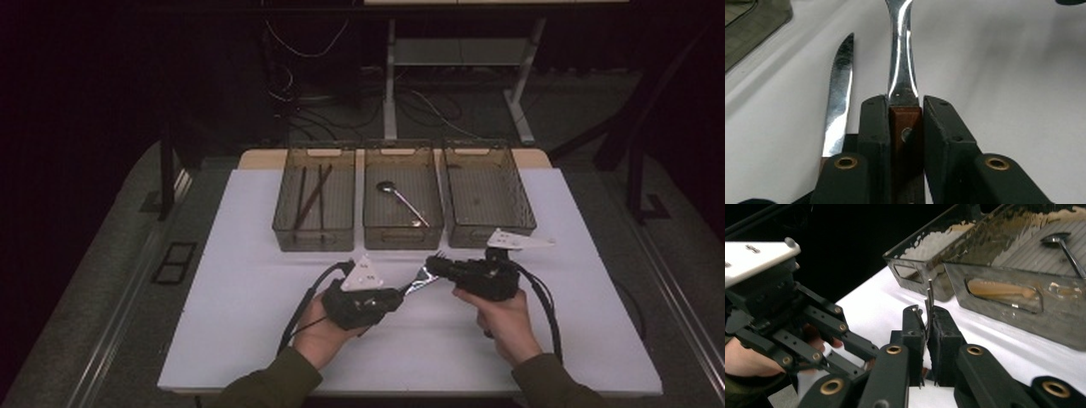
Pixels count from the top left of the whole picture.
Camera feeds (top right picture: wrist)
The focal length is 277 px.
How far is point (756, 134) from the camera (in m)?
0.174
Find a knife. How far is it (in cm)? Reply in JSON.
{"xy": [838, 98], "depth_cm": 18.9}
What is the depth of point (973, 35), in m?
0.238
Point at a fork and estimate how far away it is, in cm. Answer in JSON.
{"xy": [898, 31], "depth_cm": 11.8}
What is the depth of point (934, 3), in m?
0.262
